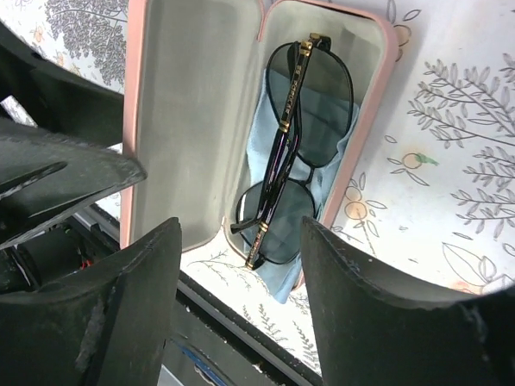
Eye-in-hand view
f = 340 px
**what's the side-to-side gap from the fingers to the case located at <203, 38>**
16 mm left

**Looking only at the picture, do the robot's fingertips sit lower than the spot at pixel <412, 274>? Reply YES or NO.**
NO

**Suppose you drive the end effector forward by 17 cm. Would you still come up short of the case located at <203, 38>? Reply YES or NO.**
NO

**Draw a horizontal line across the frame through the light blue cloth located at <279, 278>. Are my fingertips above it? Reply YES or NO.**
YES

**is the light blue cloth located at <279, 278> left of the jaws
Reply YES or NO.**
NO

